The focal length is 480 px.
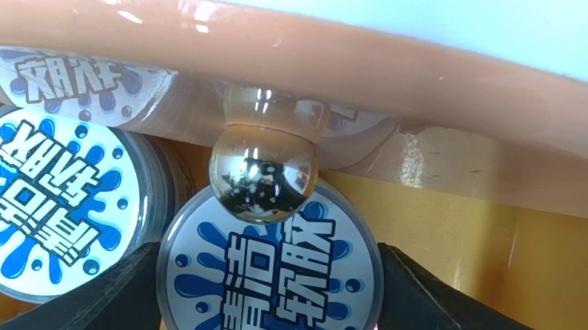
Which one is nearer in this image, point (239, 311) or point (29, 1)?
point (29, 1)

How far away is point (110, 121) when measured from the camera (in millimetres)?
131

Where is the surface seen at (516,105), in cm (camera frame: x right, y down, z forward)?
(3.0, -0.8, 6.8)

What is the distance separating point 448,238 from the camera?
20.9 centimetres

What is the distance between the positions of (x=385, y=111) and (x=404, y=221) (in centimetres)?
14.6

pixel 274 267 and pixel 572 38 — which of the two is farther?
pixel 274 267

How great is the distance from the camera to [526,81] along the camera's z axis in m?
0.065

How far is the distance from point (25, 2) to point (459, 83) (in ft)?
0.197

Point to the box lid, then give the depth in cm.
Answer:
(465,38), 6.3 cm

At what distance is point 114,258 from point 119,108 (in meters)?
0.048

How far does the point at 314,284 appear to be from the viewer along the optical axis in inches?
5.07

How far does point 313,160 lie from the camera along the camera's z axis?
9.8cm

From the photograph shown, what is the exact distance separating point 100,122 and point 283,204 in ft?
0.227

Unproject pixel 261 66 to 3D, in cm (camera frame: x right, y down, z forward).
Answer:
(-0.5, -1.3, 6.6)

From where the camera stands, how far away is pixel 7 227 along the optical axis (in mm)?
137

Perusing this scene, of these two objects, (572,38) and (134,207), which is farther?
(134,207)

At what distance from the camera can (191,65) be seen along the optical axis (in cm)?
6.8

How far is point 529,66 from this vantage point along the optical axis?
0.064 metres
